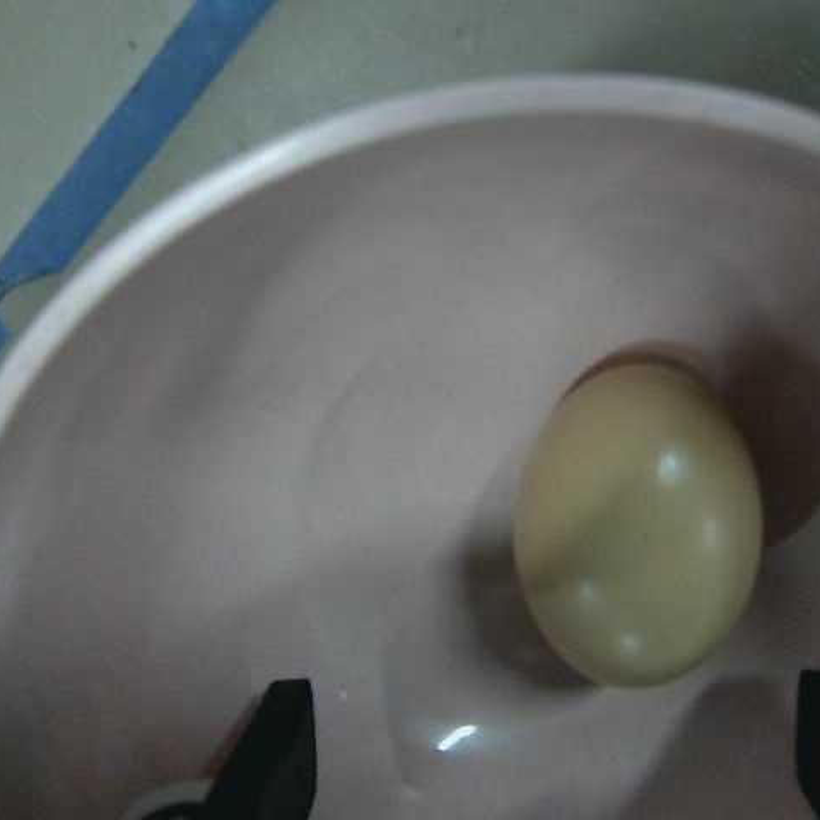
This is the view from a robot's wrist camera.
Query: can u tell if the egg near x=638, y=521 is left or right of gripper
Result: right
